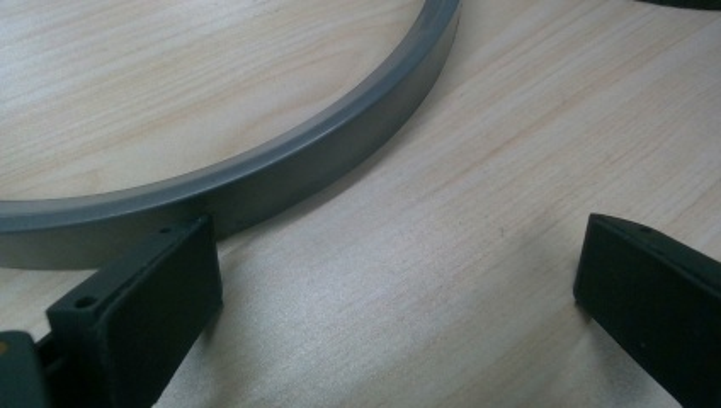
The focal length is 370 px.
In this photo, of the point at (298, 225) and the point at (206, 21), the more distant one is the point at (206, 21).
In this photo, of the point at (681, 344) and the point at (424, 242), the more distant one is the point at (424, 242).
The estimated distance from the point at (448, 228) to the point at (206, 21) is 12 cm.
